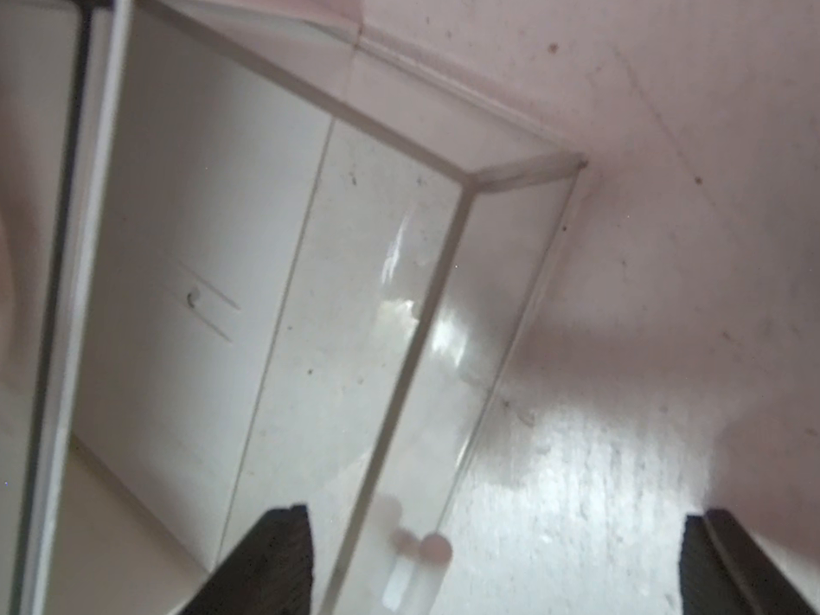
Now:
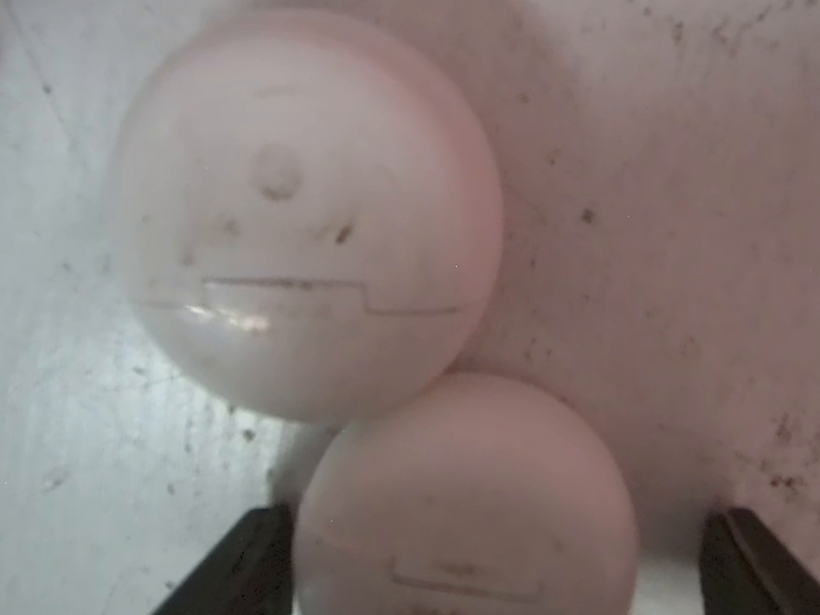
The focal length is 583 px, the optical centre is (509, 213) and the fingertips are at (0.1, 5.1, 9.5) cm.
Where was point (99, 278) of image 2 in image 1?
[761, 343]
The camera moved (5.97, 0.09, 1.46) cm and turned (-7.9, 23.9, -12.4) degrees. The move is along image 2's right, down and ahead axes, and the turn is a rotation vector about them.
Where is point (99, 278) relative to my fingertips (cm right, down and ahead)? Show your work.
In image 1: (761, 343)
Lens distortion: small
Corrected for the turn = (761, 343) rotated by (7.9, -23.9, 12.4) degrees = (481, 275)
Shift in x = 481 − 99 = 382 px
Pixels from centre = 481 − 509 = -28 px
Depth = (focal length × move right − pixels from centre × move ahead) ÷ shift = (583 × 5.97 − (-28) × 1.46) ÷ 382 = (3480.51 − (-40.88)) ÷ 382 = 3521.39 ÷ 382 = 9.2 cm
Right of the camera = (x − centre x) × depth ÷ focal length = (99 − 509) × 9.2 ÷ 583 = -6.5 cm
Down from the camera = (y − centre y) × depth ÷ focal length = (278 − 213) × 9.2 ÷ 583 = 1.0 cm
From the fingertips = (right, down, depth) − fingertips = (-6.5, 1.0, 9.2) − (0.1, 5.1, 9.5) = (-6.6, -4.1, -0.3) cm
Between the fingers? no
